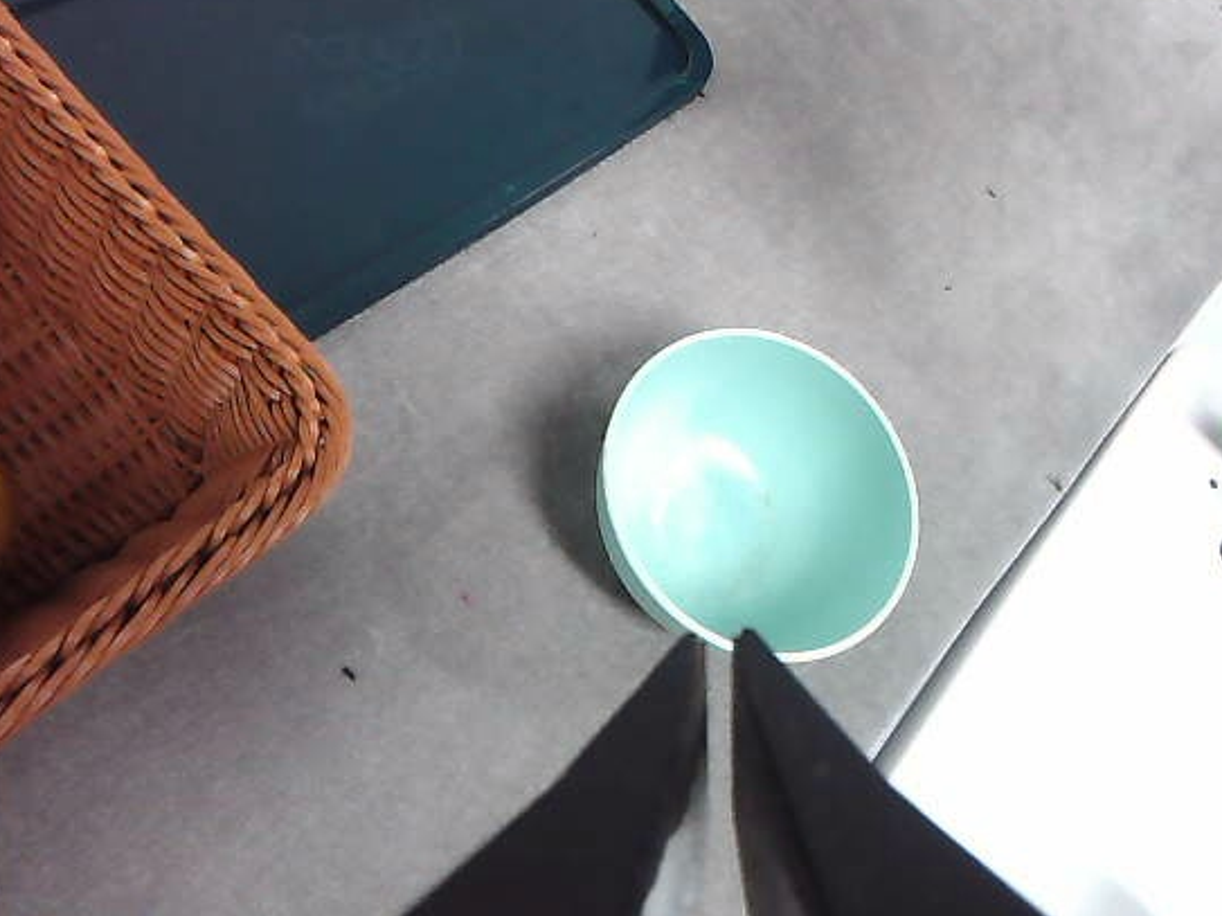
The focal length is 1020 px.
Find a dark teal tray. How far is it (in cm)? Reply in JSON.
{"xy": [356, 66], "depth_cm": 40.6}
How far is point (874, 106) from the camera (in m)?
0.528
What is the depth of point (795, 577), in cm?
38.9
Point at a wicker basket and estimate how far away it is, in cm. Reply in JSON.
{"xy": [167, 426], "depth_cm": 32.1}
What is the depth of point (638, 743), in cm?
9.3
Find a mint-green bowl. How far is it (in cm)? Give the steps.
Location: (757, 482)
Edges: (730, 646), (791, 342)
Apparent span = sqrt((791 - 730)**2 + (646 - 342)**2) = 310 px
Physical span ~ 11.6 cm
Depth = focal length * physical span / apparent span = 1020 * 11.6 / 310 = 38.2 cm
